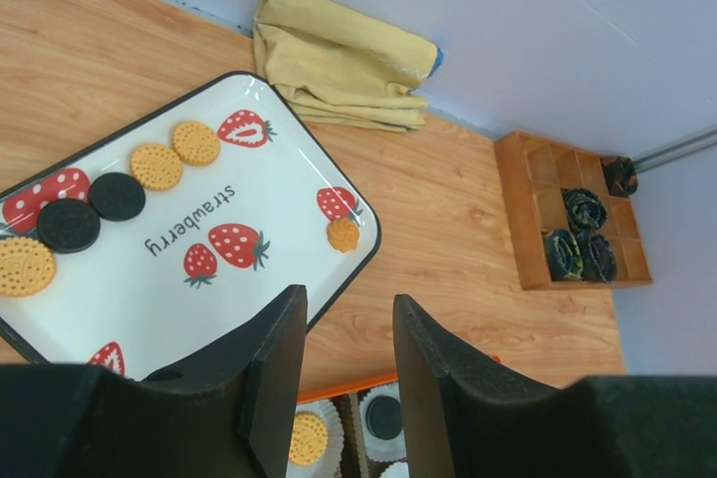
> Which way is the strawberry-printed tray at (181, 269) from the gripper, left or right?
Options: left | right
left
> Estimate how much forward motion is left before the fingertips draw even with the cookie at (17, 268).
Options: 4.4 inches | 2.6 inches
4.4 inches
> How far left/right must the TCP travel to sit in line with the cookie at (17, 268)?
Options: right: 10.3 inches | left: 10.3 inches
left: 10.3 inches
